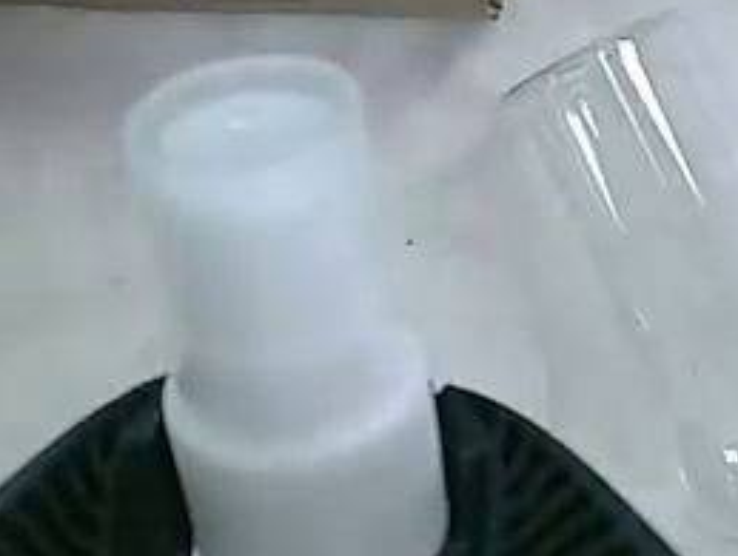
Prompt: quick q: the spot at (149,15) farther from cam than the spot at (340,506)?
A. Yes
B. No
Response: A

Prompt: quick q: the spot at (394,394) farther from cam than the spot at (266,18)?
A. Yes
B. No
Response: B

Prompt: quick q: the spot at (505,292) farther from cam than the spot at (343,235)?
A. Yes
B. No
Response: A

